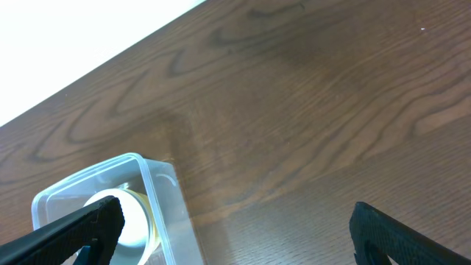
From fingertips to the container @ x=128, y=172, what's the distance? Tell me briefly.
My estimate: 30cm.
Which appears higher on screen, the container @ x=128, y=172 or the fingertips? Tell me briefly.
The container @ x=128, y=172 is higher in the photo.
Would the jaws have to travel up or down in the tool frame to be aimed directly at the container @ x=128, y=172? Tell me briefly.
Go down.
